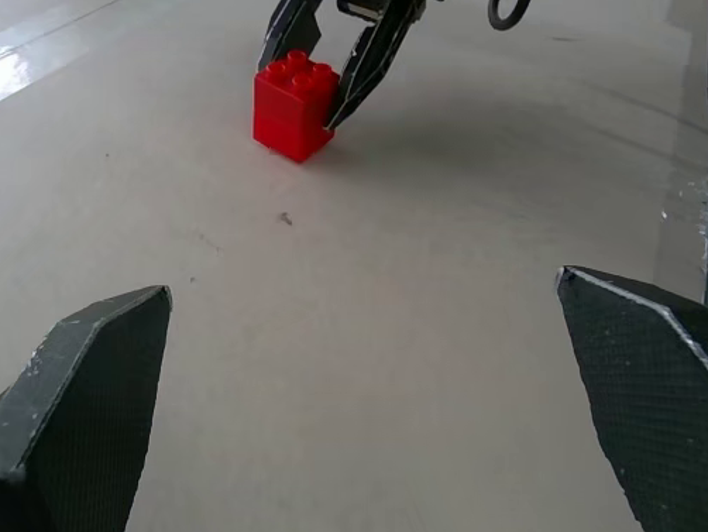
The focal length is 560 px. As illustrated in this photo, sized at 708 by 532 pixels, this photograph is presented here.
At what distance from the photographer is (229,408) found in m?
0.181

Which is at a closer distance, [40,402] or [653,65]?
[40,402]

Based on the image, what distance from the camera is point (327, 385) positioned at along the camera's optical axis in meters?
0.192

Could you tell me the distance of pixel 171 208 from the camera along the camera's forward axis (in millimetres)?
242

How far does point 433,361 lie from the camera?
0.668 feet

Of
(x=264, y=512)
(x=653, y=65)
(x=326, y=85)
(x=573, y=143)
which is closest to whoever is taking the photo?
(x=264, y=512)

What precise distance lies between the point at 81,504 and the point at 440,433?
0.138 metres

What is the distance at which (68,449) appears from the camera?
61 millimetres

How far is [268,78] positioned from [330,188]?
6.0 centimetres

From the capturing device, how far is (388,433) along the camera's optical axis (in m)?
0.182

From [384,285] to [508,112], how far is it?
6.31 inches

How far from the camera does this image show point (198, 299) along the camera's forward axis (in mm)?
209

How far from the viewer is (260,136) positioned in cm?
27.8

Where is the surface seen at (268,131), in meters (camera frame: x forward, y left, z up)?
(0.274, 0.042, 0.066)

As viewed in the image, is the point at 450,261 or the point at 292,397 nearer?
the point at 292,397

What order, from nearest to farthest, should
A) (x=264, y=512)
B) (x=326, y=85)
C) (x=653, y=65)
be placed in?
(x=264, y=512), (x=326, y=85), (x=653, y=65)

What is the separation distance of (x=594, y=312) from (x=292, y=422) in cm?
11.4

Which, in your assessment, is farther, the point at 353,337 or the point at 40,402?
the point at 353,337

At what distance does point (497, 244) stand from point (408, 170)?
6.0 centimetres

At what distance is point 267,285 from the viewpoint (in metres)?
0.218

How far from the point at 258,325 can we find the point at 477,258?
9.9cm

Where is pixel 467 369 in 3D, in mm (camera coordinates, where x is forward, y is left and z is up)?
(203, -41, -37)

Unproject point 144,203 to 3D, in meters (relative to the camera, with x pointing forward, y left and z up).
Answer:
(0.241, 0.093, 0.028)
